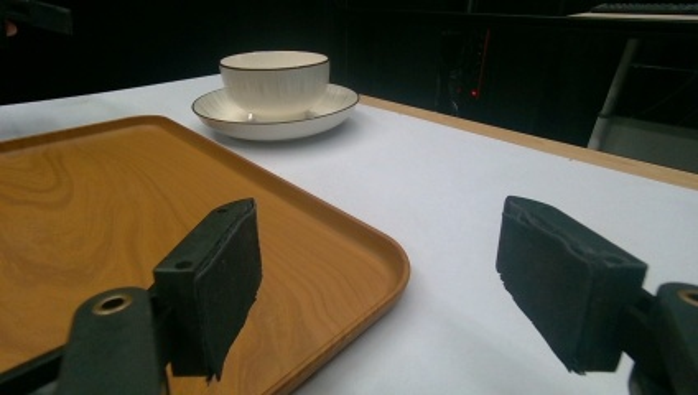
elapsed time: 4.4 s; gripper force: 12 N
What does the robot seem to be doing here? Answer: Perhaps moving tableware on a table
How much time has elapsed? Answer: 4.4 seconds
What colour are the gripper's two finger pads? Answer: The gripper's finger pads are very dark, close to black.
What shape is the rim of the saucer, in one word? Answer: Round
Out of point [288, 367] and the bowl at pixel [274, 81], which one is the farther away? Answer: the bowl at pixel [274, 81]
